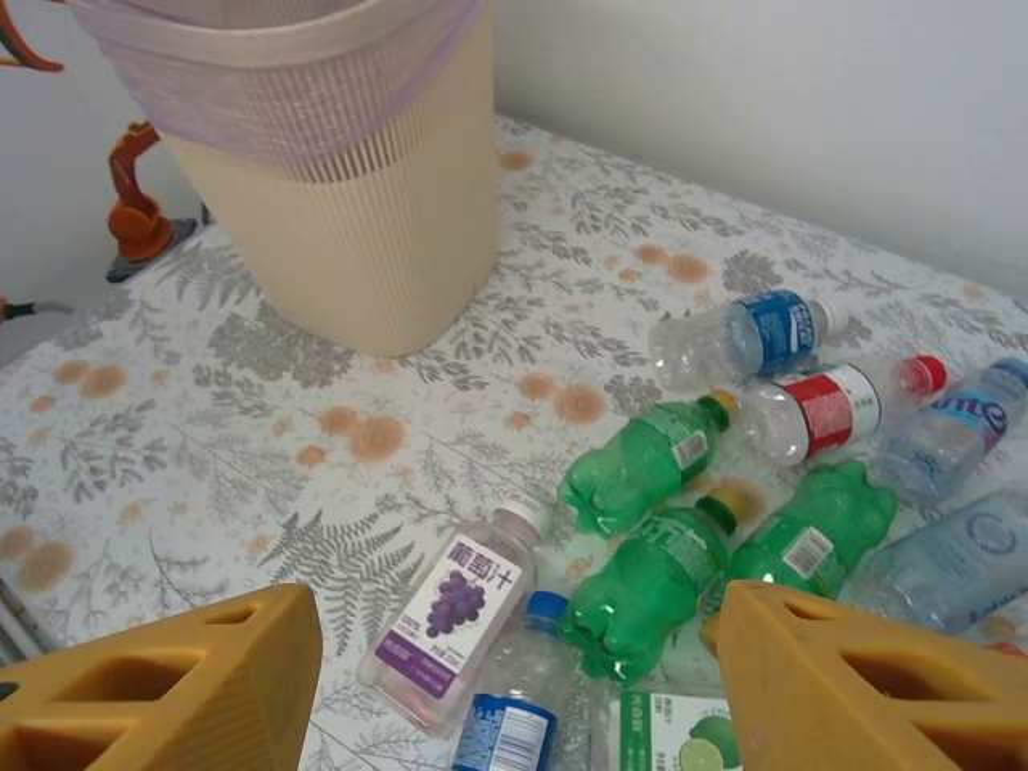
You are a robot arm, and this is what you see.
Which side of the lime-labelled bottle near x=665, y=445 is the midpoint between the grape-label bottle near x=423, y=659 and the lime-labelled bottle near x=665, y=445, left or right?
Left

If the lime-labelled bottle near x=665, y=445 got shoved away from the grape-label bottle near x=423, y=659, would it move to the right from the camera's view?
Yes

